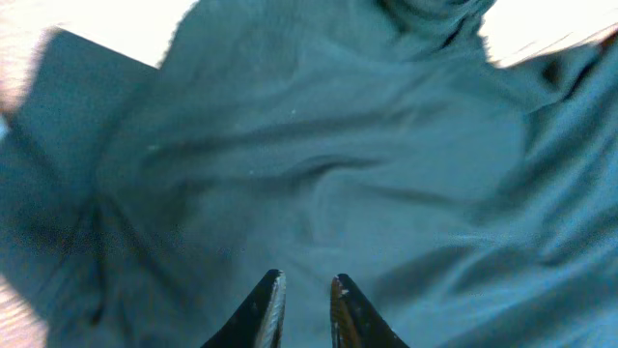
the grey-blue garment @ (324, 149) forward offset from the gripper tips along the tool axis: 142 millimeters
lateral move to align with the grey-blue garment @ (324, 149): right: 11 millimeters
